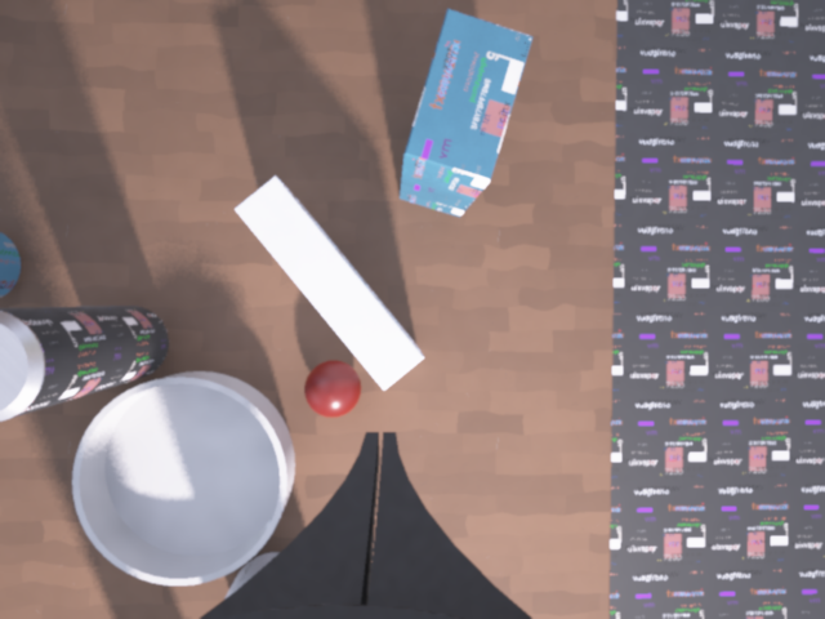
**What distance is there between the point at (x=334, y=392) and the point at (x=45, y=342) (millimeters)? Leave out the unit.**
158

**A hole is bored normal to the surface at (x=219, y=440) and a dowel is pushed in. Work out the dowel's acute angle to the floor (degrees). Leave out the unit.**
90

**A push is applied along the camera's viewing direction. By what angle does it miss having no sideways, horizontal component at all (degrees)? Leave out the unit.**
3

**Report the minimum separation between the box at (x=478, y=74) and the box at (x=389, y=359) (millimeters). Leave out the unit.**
59

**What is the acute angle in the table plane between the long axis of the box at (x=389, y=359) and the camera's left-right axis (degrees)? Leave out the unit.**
51

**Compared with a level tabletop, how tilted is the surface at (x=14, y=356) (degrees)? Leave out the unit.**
0

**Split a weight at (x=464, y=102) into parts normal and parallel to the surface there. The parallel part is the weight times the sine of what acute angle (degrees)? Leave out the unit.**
0

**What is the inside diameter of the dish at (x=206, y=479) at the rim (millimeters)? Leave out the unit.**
133

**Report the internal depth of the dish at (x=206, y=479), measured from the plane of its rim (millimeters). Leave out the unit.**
28

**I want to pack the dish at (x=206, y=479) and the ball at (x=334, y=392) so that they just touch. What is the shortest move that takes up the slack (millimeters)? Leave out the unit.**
27

